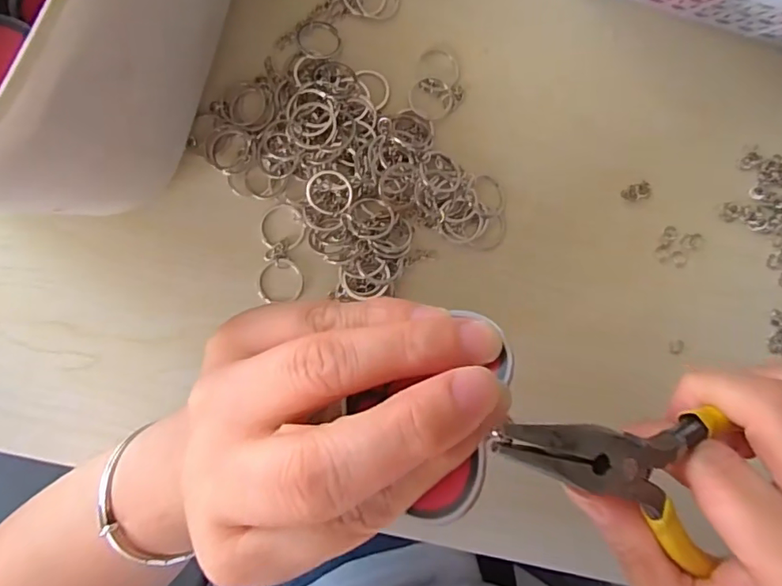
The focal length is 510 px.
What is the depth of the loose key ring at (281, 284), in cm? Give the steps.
Opposite edges: (281, 258), (281, 302)
Real size ≈ 2.4 cm
Apparent size = 302 - 258 = 44 px
Distance = focal length × real size / apparent size = 510 × 2.4 / 44 = 27.8 cm
